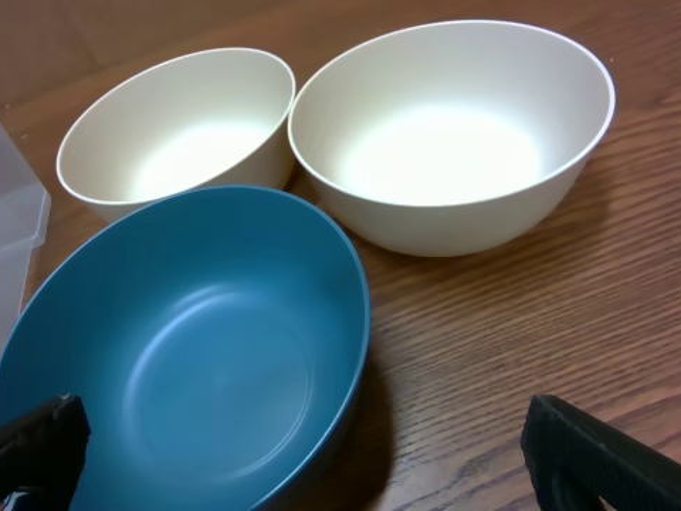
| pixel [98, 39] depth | 51.1 centimeters |
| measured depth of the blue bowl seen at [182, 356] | 24.8 centimeters |
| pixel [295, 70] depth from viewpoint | 43.8 centimeters |
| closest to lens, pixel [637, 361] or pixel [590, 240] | pixel [637, 361] |
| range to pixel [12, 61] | 49.6 centimeters |
